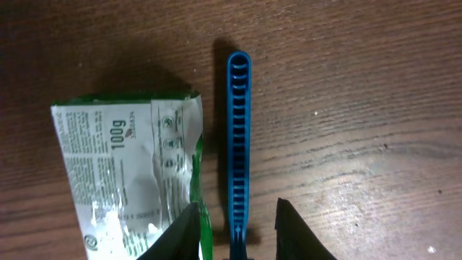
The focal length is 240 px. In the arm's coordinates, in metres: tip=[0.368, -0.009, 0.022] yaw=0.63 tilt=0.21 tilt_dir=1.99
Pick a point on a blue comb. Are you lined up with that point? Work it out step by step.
Blue comb: at (240, 62)
Going straight down, the gripper lands at: (226, 188)
Offset right in the picture ≈ 0.006 m
Offset up in the picture ≈ 0.061 m
Picture right, in the arm's axes = (cos(yaw), sin(yaw)) = (cos(0.63), sin(0.63)) = (0.808, 0.589)
Picture up, in the arm's axes = (-sin(yaw), cos(yaw)) = (-0.589, 0.808)
Move = offset right × picture right + offset up × picture up = 0.006 × (0.808, 0.589) + 0.061 × (-0.589, 0.808) = (-0.031, 0.053) m
Goal = tip + move = (0.368, -0.009) + (-0.031, 0.053) = (0.337, 0.044) m
Distance to move = √((-0.031)² + 0.053²) = 0.061 m
Lined up (within 0.02 m)? 0.061 ≥ 0.02, so no
